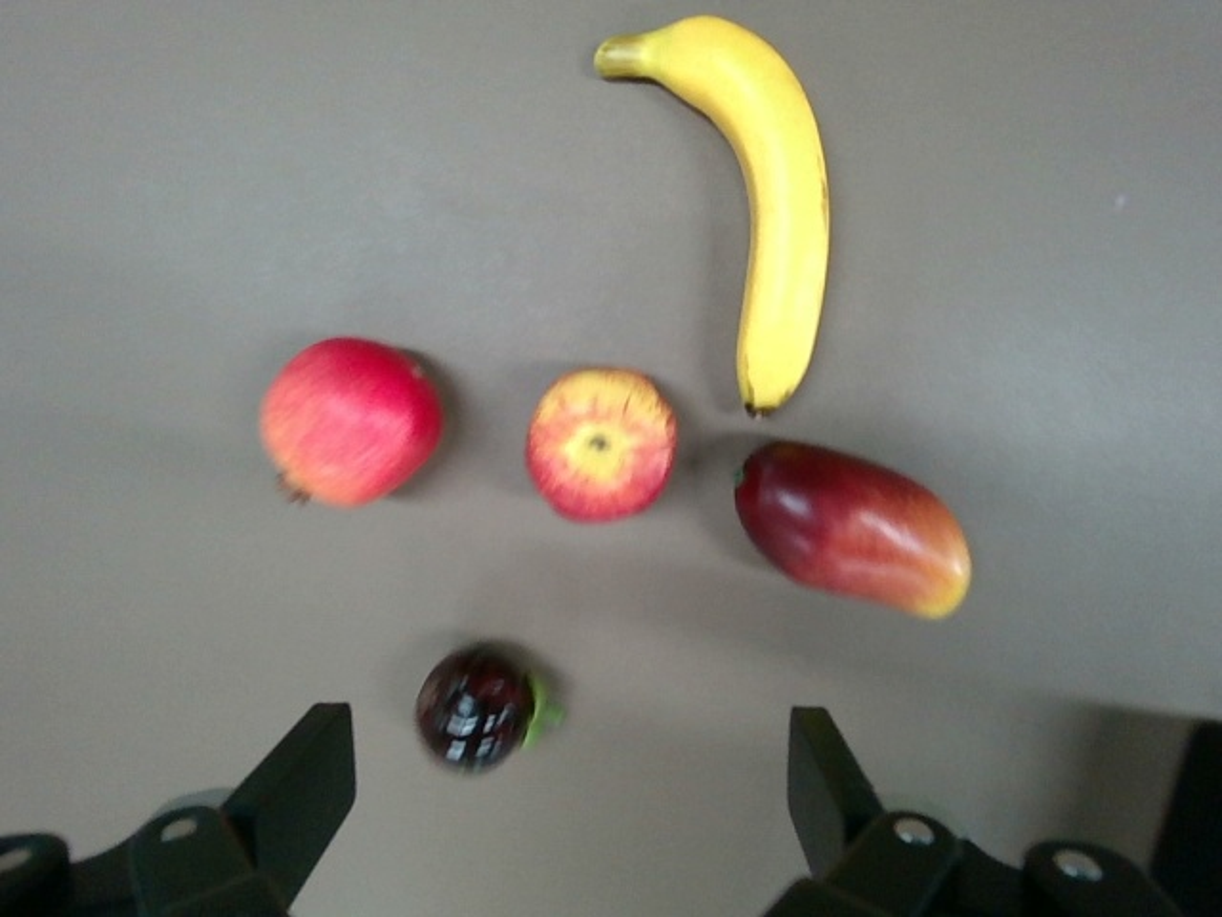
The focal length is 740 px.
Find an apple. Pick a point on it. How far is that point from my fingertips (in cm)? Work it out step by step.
Where the fingertips would meet: pixel (570, 746), depth ≈ 16.4 cm
Apple: pixel (600, 440), depth ≈ 32.2 cm
Ahead = object depth - fingertip depth = 32.2 - 16.4 = 15.8 cm
Right of the fingertips ≈ 0.3 cm
Down from the fingertips ≈ -7.4 cm
Total distance = √(ahead² + right² + down²) = √(15.8² + 0.3² + (-7.4)²) = 17.4 cm
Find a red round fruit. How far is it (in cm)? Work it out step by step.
Position in the image: (350, 421)
Opposite edges: (271, 458), (427, 380)
Apparent span = √((427 - 271)² + (458 - 380)²) = 174 px
Actual span ≈ 7.8 cm
Depth = focal length · actual span / apparent span = 740 · 7.8 / 174 = 33.2 cm
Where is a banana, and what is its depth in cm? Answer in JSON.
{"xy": [707, 58], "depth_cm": 32.8}
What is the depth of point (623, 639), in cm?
40.2
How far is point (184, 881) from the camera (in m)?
0.09
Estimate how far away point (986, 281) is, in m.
0.37
